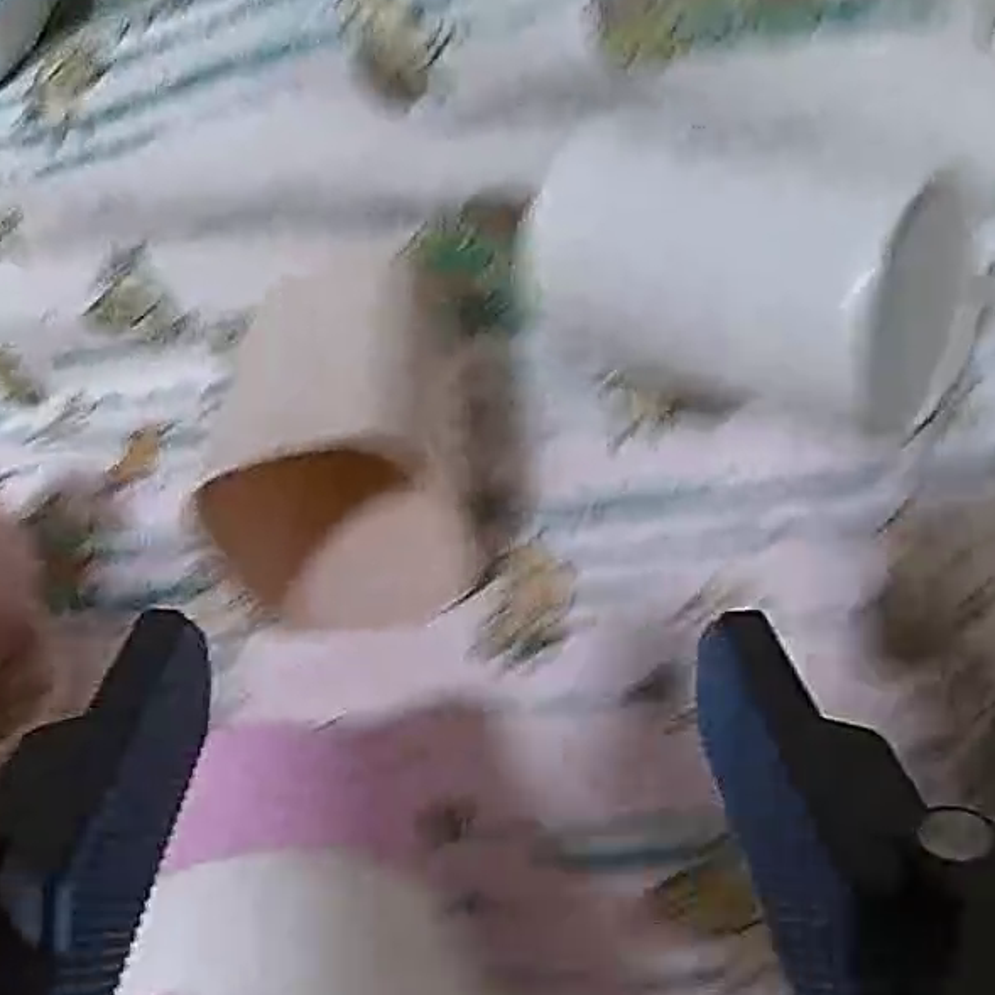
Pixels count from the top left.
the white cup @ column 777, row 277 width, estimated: 69 millimeters
